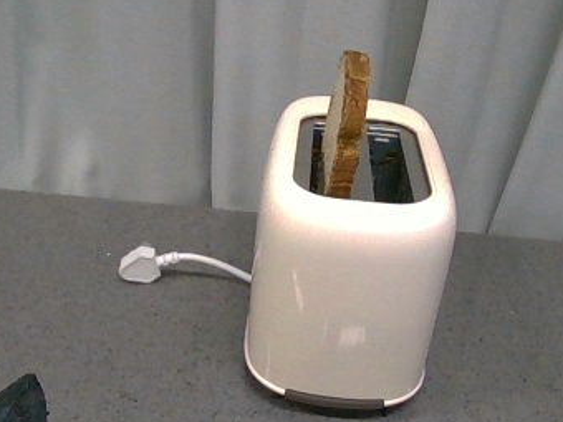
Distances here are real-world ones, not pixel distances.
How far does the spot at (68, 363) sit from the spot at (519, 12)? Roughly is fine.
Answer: approximately 50 centimetres
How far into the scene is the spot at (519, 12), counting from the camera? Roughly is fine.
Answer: approximately 63 centimetres
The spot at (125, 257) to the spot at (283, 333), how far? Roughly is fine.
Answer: approximately 22 centimetres
